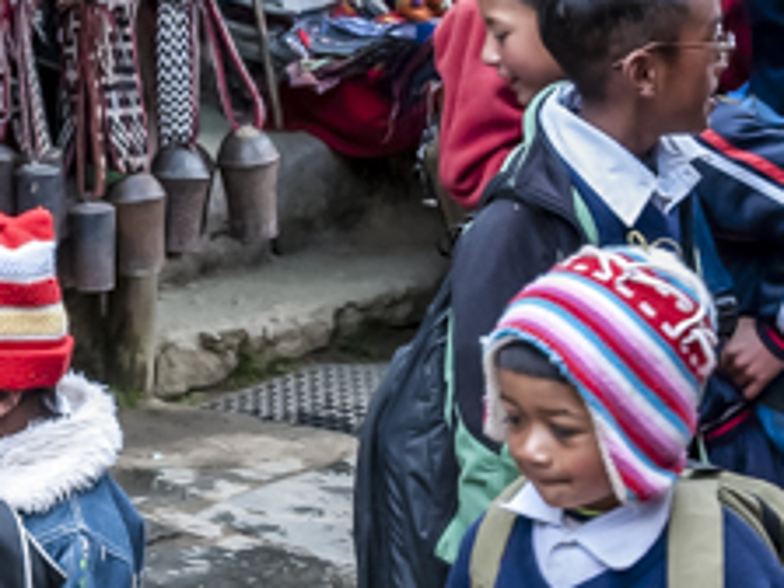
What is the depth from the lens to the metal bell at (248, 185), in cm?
708.6
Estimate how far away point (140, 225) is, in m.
6.762
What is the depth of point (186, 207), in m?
6.844
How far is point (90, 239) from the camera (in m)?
6.617
